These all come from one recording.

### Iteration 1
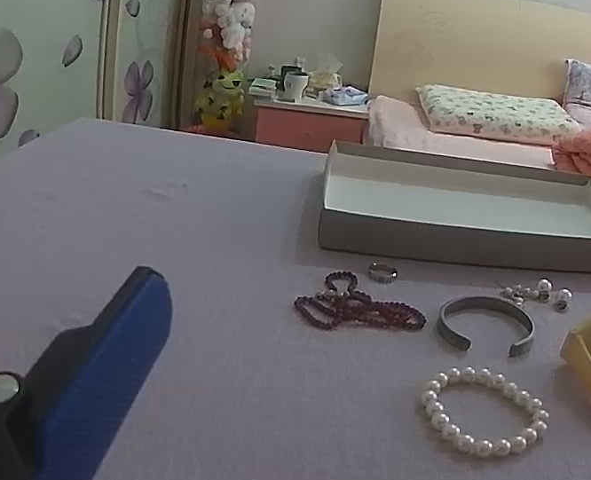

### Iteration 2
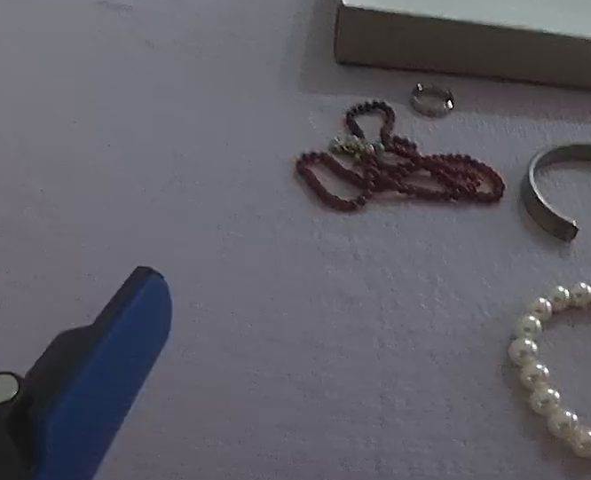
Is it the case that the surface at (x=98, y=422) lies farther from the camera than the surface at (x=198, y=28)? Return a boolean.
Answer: False
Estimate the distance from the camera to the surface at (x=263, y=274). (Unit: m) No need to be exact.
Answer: 0.2 m
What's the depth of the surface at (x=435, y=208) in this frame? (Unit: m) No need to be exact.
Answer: 0.2 m
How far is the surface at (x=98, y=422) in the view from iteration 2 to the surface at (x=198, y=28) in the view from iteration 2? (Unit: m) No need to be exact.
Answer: 0.3 m
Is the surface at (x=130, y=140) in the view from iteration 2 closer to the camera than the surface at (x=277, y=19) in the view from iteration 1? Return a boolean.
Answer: True
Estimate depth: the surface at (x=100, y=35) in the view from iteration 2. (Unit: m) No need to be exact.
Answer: 0.3 m
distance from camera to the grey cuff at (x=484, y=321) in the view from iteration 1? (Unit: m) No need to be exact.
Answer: 0.4 m
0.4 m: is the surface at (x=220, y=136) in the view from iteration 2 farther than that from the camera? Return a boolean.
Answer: False
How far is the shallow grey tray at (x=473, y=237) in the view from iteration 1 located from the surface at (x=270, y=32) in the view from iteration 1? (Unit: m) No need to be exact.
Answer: 2.2 m
